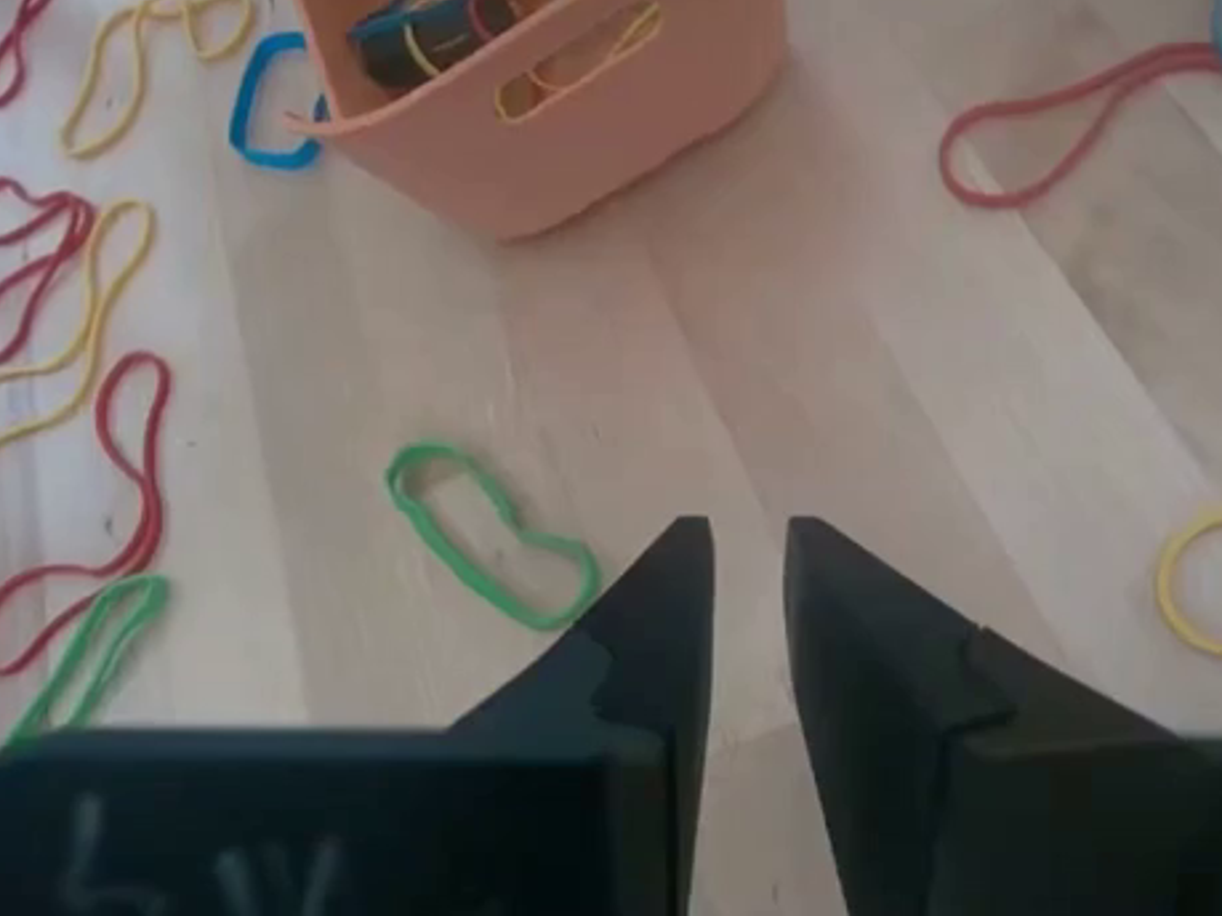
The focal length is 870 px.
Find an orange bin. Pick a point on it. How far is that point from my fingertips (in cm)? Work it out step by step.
Where the fingertips would meet: pixel (746, 582), depth ≈ 10.9 cm
Orange bin: pixel (501, 171), depth ≈ 23.2 cm
Ahead = object depth − fingertip depth = 23.2 − 10.9 = 12.3 cm
Right of the fingertips ≈ -5.4 cm
Down from the fingertips ≈ -8.9 cm
Straight-line distance = √(ahead² + right² + down²) = √(12.3² + (-5.4)² + (-8.9)²) = 16.1 cm
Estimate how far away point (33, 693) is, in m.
0.28
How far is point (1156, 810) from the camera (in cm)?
4.1
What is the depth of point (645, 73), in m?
0.22
